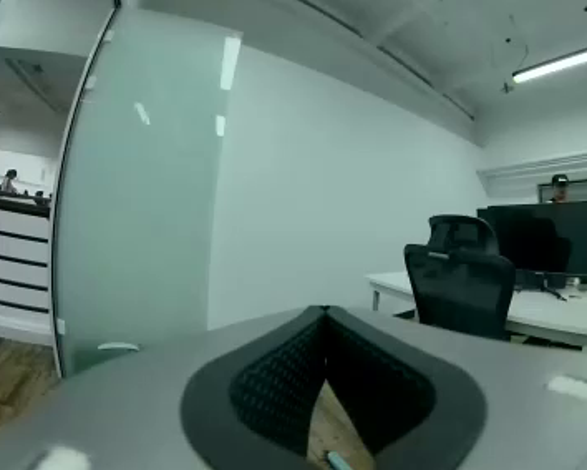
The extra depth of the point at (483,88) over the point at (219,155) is 143.9 cm.
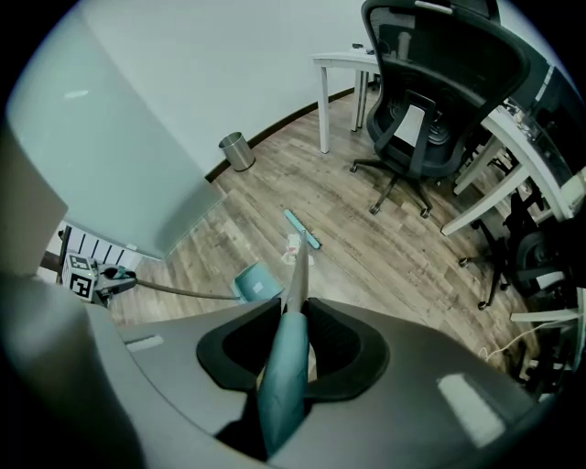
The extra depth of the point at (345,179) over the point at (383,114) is 49.5 cm.
